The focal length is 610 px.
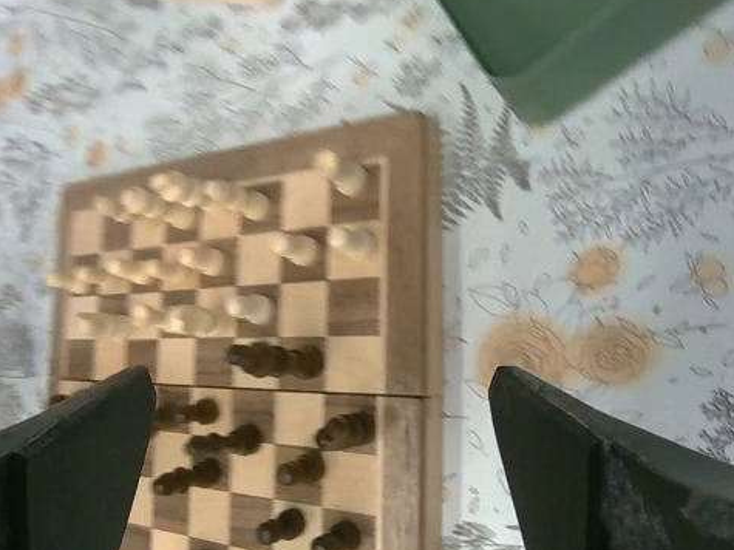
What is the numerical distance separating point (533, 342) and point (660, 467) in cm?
21.2

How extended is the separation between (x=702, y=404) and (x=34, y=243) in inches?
19.01

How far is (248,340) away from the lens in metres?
0.34

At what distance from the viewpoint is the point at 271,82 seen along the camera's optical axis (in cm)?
39.0

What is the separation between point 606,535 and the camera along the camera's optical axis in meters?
0.09

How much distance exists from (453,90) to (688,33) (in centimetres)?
10.9

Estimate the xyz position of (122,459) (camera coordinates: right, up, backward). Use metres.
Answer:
(-0.053, -0.040, -0.125)

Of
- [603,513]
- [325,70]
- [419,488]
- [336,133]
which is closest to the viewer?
[603,513]

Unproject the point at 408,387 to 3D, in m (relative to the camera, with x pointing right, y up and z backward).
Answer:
(0.020, -0.054, -0.291)

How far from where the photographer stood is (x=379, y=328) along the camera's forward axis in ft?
0.99

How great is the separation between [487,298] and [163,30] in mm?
318

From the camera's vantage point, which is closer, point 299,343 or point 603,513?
point 603,513

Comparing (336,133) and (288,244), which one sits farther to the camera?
(336,133)

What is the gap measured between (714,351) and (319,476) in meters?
0.19

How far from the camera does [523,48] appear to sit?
31.6cm

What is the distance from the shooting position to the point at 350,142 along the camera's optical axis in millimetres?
328

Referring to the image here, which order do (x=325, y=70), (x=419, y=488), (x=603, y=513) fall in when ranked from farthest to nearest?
(x=325, y=70)
(x=419, y=488)
(x=603, y=513)

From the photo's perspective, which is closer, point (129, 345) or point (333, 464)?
point (333, 464)

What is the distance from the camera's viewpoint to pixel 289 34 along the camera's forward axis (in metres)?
0.39

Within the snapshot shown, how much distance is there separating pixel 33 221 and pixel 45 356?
0.12 m

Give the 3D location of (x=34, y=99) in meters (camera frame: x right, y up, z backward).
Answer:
(-0.289, 0.153, -0.513)

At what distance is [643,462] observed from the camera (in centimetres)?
8.7

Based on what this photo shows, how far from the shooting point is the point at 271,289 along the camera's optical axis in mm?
337
